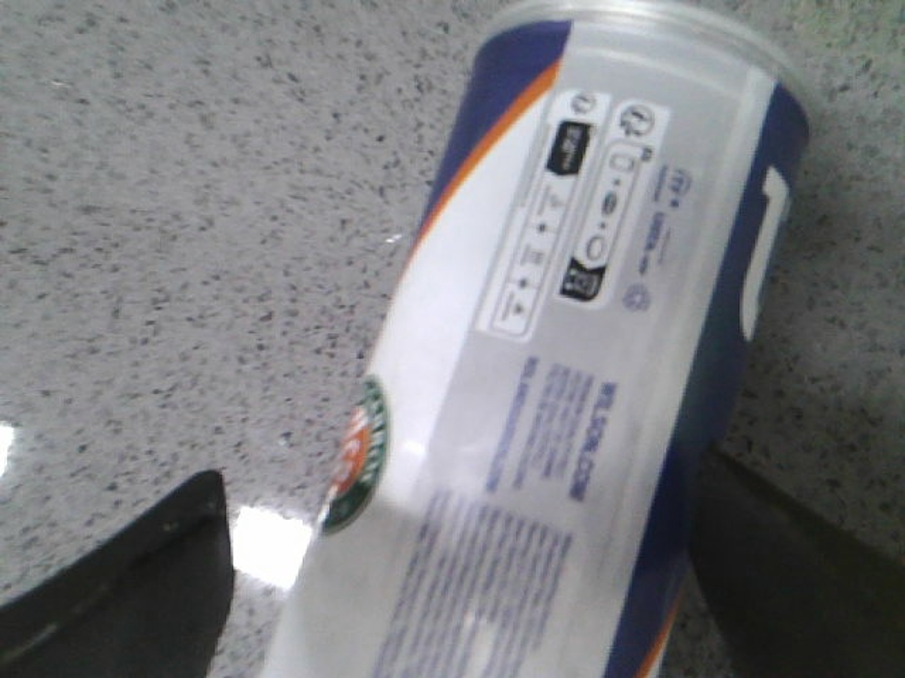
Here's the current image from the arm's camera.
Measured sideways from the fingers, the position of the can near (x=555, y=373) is 13 millimeters to the right.
